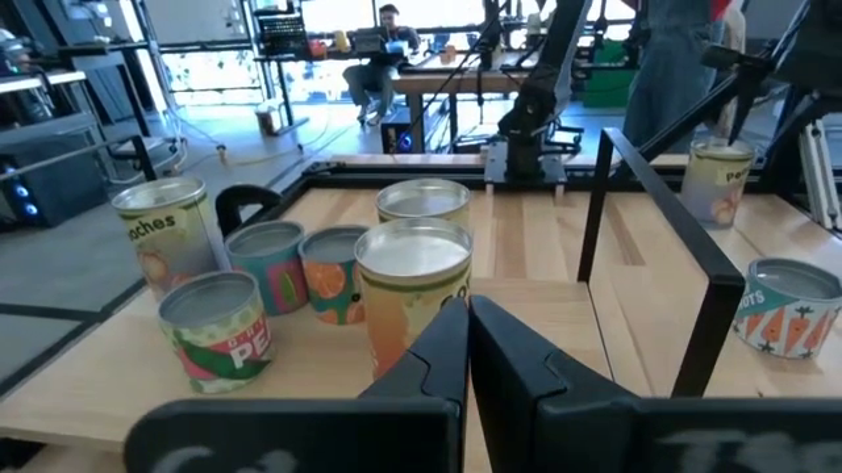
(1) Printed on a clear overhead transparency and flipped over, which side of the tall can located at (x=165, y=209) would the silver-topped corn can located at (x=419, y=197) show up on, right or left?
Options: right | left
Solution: left
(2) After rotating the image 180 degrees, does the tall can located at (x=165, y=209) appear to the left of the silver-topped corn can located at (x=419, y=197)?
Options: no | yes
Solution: no
